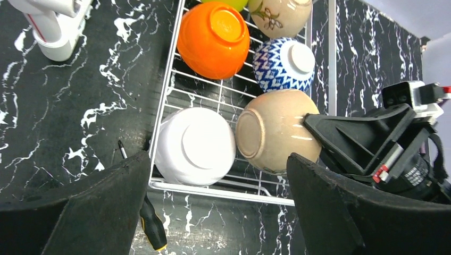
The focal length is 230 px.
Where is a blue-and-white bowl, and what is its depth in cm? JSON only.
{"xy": [284, 64], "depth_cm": 35.1}
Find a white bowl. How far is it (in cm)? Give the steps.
Pixel: (195, 146)
Endpoints: (191, 185), (201, 107)
Size in the image = √((201 − 191)² + (185 − 107)²) = 79 px
True size ≈ 9.7 cm
Depth = focal length × true size / size in the image = 230 × 9.7 / 79 = 28.2 cm
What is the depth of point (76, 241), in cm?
7.3
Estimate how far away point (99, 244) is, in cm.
8.7
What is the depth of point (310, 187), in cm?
11.2
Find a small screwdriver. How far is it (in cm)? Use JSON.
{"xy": [153, 223], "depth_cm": 29.9}
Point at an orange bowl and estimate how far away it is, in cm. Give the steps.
Pixel: (213, 37)
Endpoints: (177, 39), (250, 39)
Size in the image = 250 − 177 = 73 px
True size ≈ 10.2 cm
Depth = focal length × true size / size in the image = 230 × 10.2 / 73 = 32.1 cm
